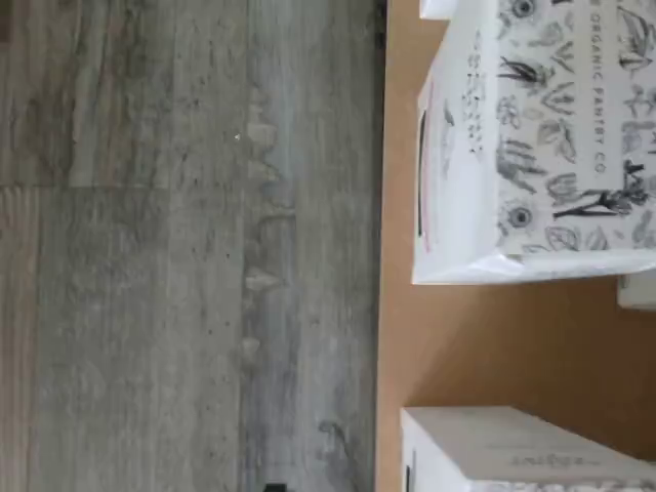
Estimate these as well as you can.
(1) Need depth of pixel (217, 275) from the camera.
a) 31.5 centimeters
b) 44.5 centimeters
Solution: b
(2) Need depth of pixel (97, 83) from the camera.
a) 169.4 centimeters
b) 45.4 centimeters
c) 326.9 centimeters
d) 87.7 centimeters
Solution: b
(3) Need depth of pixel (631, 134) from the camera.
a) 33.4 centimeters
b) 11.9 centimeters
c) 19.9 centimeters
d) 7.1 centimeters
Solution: c
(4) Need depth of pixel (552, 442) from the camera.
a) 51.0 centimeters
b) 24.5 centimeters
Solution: b
